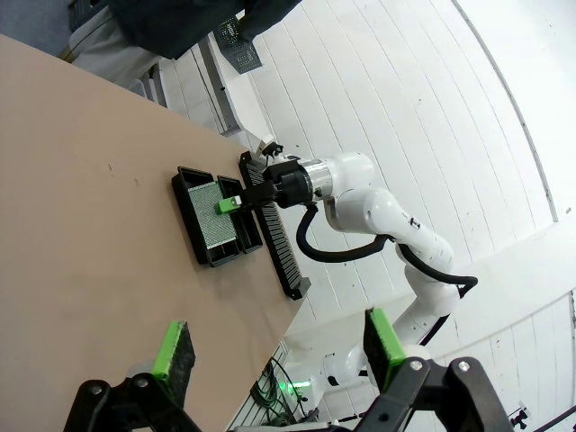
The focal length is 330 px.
### Note to self: check how much farther the spot at (364, 390) is from the camera than the spot at (93, 97). (Unit: centimetres)
165 centimetres

### what's the real distance the spot at (93, 97) to the spot at (466, 152)
(Unit: centimetres)
216 centimetres

### Is the gap between the camera and the spot at (442, 51) smaller than 500 centimetres?
yep

### Kindly provide the distance between the spot at (442, 51) and the spot at (311, 157). (Unit: centimetres)
125 centimetres

### What is the distance between the spot at (364, 390) and the spot at (140, 112), measured point to point in centimetres?
223 centimetres

### Of the spot at (140, 112) and the spot at (442, 364), which one is farther from the camera?
the spot at (442, 364)

### Does the spot at (466, 152) sit beyond the 100 centimetres mark from the camera?
yep

### So how far away from us is the spot at (311, 157) in this picture in centimetres?
216 centimetres

